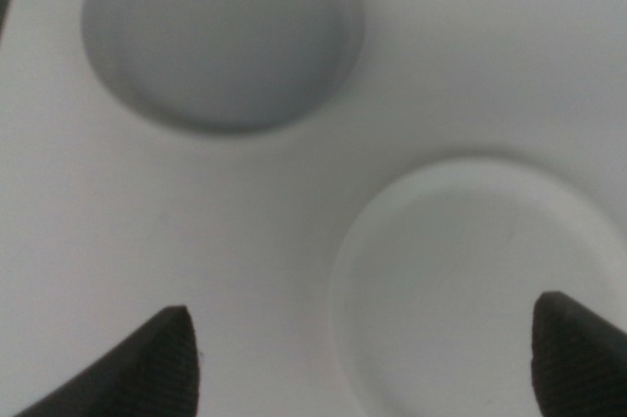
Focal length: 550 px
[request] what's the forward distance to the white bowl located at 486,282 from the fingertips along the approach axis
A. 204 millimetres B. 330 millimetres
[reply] A
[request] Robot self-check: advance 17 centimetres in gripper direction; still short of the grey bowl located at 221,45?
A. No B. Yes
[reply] B
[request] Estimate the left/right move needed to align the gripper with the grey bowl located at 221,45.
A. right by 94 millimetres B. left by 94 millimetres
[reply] B
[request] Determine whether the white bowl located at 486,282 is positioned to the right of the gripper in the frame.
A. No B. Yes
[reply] B
